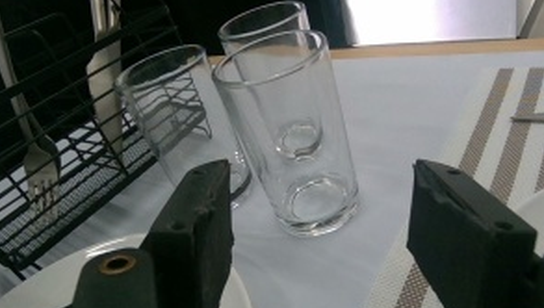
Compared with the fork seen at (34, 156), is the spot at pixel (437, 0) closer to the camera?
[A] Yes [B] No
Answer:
B
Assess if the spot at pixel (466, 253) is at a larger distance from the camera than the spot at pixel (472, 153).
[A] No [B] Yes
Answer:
A
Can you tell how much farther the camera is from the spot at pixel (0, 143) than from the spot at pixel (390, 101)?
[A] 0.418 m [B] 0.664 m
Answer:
B
